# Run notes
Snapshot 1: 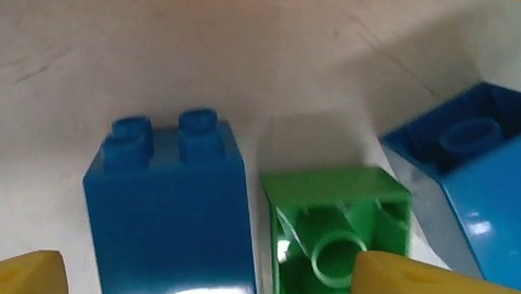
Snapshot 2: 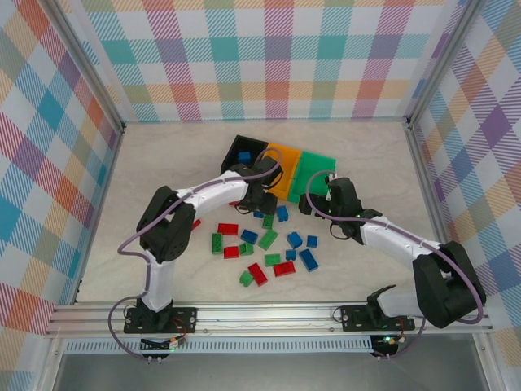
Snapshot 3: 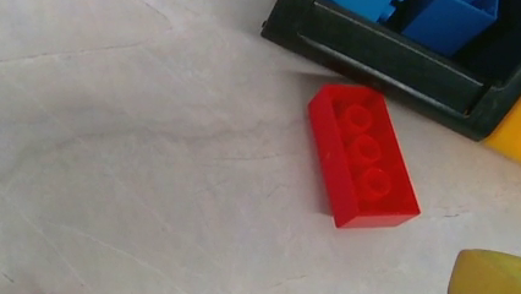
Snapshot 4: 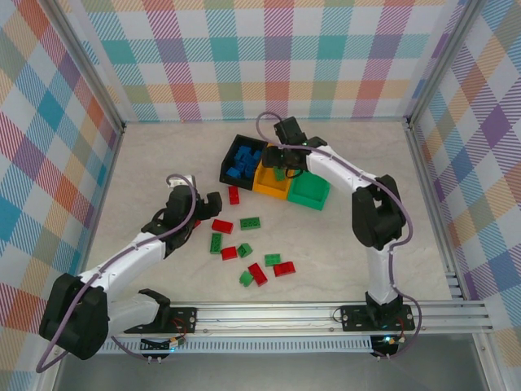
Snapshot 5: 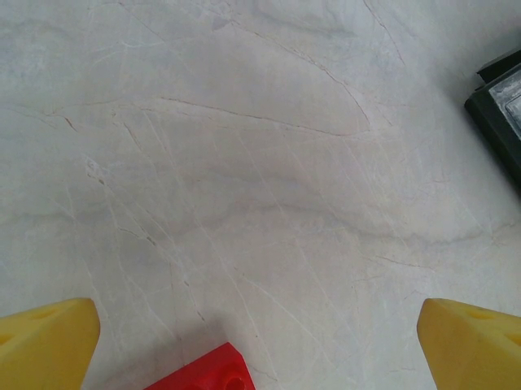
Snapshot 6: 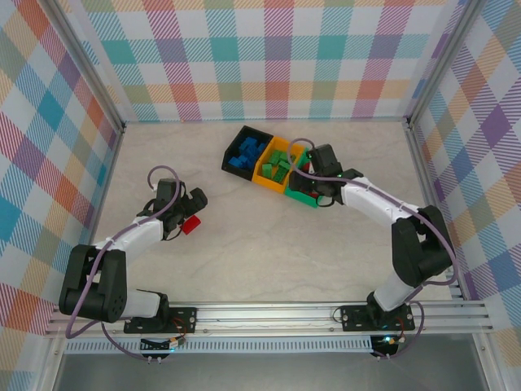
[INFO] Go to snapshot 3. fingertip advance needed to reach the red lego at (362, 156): 4.4 inches
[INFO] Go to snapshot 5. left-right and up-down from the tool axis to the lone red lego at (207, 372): 0.8 inches left and 1.6 inches down
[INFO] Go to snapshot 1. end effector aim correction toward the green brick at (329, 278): 1.1 inches right and 0.5 inches down
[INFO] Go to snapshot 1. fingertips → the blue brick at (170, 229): 0.5 inches
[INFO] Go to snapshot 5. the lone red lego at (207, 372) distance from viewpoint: 4.7 inches
